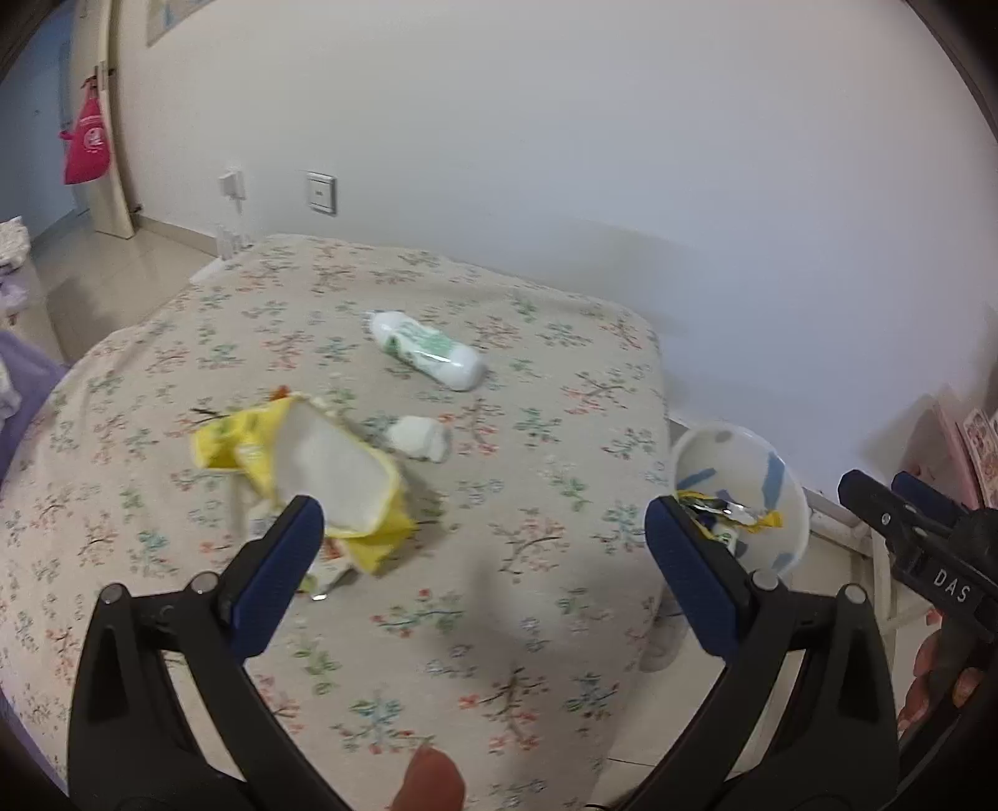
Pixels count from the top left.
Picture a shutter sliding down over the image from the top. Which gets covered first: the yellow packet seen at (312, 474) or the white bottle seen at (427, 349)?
The white bottle
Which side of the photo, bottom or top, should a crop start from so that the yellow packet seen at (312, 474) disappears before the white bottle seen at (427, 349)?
Bottom
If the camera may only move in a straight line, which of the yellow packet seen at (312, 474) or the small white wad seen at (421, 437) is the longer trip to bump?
The small white wad
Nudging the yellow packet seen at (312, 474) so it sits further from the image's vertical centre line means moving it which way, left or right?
Left
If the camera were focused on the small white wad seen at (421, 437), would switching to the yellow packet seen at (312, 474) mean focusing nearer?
Yes
